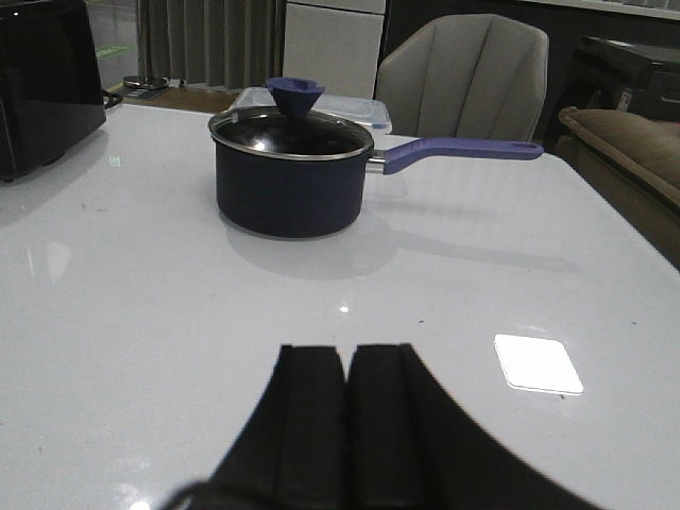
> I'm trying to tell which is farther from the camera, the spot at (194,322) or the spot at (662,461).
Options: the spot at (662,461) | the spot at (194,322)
the spot at (194,322)
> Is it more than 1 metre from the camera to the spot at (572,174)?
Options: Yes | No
No
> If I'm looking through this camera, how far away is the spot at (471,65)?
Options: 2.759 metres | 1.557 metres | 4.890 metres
1.557 metres
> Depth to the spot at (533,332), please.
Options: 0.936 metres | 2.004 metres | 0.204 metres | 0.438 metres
0.438 metres
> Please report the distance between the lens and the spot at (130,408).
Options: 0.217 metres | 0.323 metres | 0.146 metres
0.323 metres
